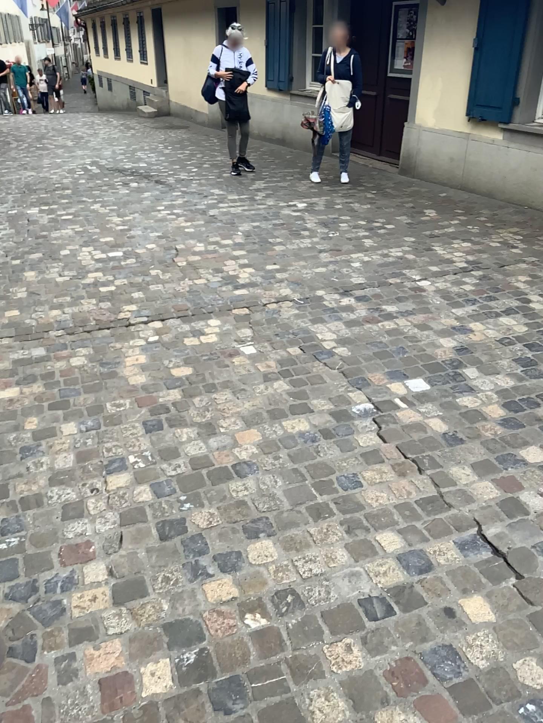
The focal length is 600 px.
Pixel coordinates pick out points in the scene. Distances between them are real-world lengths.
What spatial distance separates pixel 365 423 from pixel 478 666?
1110 millimetres

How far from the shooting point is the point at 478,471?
2.25 m

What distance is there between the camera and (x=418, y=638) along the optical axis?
1.61 m

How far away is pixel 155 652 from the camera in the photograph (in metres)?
1.57

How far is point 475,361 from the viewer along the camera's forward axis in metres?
2.98

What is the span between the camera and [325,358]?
2998mm

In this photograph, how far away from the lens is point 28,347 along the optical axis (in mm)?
3137

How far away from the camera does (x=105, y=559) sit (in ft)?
6.08

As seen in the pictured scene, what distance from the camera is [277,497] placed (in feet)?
6.95

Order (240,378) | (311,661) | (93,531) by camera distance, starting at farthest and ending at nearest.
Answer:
(240,378), (93,531), (311,661)

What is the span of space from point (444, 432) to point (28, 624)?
166 centimetres

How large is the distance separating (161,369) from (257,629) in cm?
151

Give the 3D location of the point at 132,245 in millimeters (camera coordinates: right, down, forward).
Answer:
(-1071, -843, 4699)

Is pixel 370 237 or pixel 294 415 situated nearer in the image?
pixel 294 415

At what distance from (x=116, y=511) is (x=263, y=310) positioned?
5.72 feet

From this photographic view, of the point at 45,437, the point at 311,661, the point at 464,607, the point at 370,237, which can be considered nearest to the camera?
the point at 311,661

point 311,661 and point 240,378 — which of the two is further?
point 240,378

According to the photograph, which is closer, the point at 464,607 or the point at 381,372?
the point at 464,607

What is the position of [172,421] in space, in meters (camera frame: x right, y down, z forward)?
(-0.41, 0.28, 2.52)

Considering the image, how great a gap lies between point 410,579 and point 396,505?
324 mm

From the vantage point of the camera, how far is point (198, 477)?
220cm

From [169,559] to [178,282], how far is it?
94.2 inches

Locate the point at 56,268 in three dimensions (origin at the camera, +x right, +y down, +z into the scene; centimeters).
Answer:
(-151, -60, 425)
